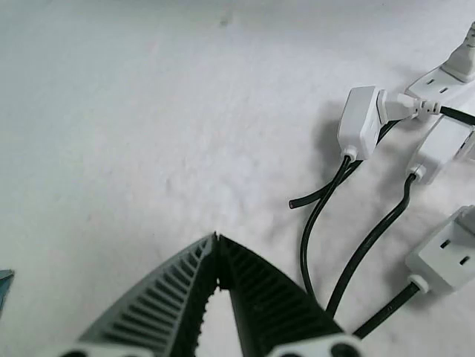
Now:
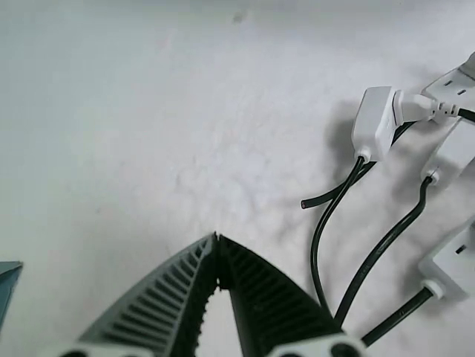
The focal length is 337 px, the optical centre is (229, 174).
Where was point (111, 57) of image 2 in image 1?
[99, 62]
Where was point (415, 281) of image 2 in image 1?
[403, 276]
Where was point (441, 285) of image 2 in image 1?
[427, 279]
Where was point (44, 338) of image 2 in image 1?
[38, 345]
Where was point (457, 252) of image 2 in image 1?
[442, 246]
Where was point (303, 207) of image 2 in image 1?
[291, 207]
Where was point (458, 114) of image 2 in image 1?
[440, 111]
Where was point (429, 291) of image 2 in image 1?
[416, 285]
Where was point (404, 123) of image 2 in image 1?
[389, 121]
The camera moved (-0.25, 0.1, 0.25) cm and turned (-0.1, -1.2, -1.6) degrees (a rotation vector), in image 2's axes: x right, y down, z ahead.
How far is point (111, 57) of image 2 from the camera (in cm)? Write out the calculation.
Match in image 1: (99, 62)
Lens distortion: small
Corrected for the turn = (99, 62) rotated by (0.1, 1.2, 1.6) degrees = (110, 59)
Disparity in y = 59 - 57 = 2 px, too small to triangulate
Depth ≈ 29.2 cm
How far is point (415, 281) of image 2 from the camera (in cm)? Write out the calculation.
Match in image 1: (403, 276)
Lens distortion: small
Corrected for the turn = (403, 276) rotated by (0.1, 1.2, 1.6) degrees = (409, 281)
Disparity in x = 409 - 415 = -6 px, too small to triangulate
Depth ≈ 18.1 cm
